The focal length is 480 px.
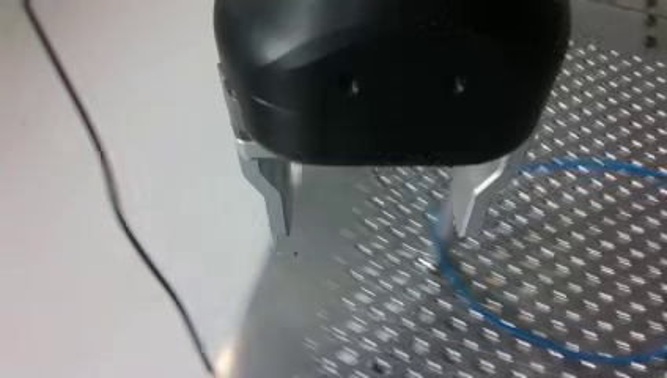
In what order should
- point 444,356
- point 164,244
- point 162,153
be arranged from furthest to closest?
point 162,153 → point 164,244 → point 444,356

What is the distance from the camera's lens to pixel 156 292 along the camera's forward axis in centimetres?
31.6

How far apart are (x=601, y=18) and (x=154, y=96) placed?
0.417m

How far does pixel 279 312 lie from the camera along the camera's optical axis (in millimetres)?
309

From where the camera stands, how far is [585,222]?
0.346m

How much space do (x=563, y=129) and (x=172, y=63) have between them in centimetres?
33.5

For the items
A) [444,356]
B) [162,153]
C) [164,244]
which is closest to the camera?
[444,356]

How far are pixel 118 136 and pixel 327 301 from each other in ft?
0.701

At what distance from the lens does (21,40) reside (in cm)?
42.7

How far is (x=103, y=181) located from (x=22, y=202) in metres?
0.056

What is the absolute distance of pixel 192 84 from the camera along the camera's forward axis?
16.18 inches

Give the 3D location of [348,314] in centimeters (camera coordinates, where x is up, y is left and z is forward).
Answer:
(-7.2, -0.6, 31.0)

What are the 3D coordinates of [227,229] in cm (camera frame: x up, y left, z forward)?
(-1.8, 7.9, 33.9)

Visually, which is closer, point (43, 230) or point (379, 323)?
point (379, 323)

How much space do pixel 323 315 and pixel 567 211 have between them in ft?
0.633

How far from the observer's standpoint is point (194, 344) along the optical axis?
0.300 metres

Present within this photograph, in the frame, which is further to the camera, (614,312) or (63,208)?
(63,208)

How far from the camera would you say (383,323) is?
30.7 centimetres

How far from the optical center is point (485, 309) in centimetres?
31.3

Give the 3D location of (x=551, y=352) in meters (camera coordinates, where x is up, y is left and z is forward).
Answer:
(-0.092, -0.132, 0.299)

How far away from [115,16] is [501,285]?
409 mm

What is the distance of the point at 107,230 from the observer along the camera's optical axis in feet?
1.111
